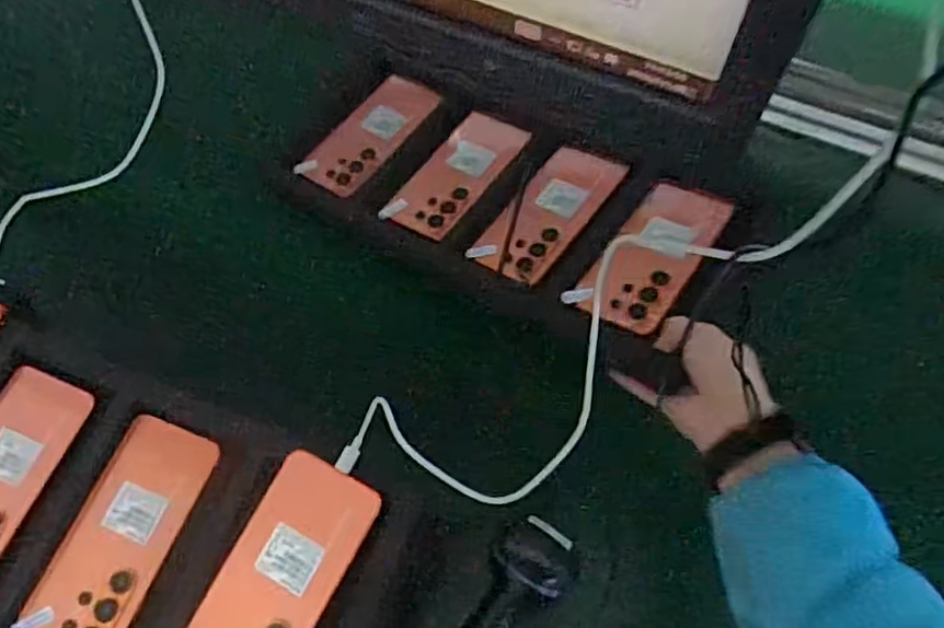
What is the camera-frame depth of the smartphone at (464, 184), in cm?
70.3
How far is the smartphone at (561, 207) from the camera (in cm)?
66.5
